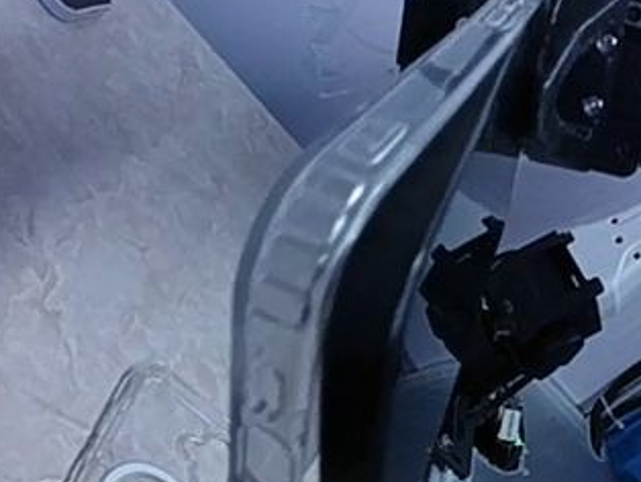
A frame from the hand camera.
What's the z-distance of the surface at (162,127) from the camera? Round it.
51 cm.
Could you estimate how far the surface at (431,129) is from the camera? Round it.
9 cm.
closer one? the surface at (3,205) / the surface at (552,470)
The surface at (3,205).
